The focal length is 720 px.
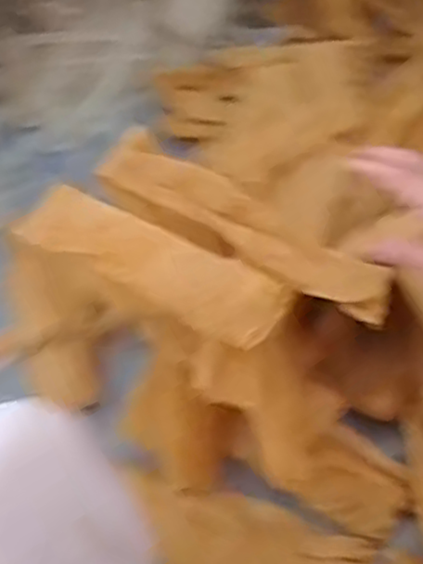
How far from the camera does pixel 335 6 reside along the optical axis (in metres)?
1.209

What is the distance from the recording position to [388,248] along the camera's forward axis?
1.519 ft

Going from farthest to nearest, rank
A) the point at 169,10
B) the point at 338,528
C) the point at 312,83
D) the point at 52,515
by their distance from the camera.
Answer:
the point at 169,10, the point at 312,83, the point at 338,528, the point at 52,515

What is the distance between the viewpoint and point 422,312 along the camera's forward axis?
76.7 cm

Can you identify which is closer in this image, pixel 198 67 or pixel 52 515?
pixel 52 515

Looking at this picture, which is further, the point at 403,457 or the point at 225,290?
the point at 403,457

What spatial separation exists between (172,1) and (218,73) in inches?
7.26

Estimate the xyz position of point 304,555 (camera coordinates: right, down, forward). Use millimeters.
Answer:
(95, 275, 749)

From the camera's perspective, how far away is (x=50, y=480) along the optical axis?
387 mm

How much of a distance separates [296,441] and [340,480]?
6.8cm

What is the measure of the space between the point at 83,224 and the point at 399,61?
638 mm

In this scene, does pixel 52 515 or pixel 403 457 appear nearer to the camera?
pixel 52 515

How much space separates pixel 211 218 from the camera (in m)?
0.762

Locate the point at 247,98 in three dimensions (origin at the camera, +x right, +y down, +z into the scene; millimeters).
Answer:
(52, -268, 1043)

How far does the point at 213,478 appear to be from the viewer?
78.2 cm

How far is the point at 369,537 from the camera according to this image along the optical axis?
2.506 feet

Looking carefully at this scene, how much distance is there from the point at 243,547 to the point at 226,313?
0.250 metres

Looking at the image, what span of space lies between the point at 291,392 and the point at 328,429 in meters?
0.070

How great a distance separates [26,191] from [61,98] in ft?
0.628

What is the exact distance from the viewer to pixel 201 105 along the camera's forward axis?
1081mm

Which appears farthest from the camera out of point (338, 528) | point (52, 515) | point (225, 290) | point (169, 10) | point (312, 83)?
point (169, 10)

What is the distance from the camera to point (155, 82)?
1152 millimetres

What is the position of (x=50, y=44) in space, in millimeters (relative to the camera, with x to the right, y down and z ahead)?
(-248, -366, 1106)
